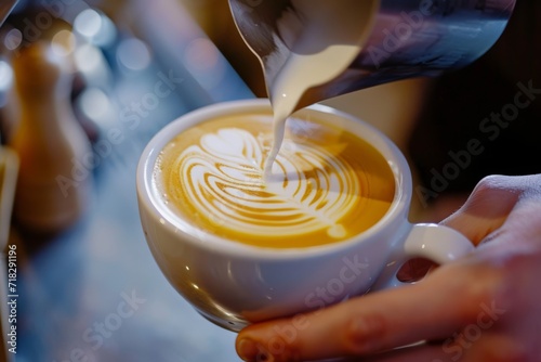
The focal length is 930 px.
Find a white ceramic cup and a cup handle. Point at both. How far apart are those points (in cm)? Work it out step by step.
White ceramic cup: pixel (286, 271), depth ≈ 33.9 cm
Cup handle: pixel (425, 248), depth ≈ 36.1 cm
Offset in the image plane ≈ 5.5 cm
Depth offset = 36.1 - 33.9 = 2.2 cm
Distance = √(offset in the image plane² + depth offset²) = √(5.5² + 2.2²) = 5.9 cm
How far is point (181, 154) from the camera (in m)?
0.414
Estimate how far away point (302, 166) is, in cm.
41.3
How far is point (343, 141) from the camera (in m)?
0.431
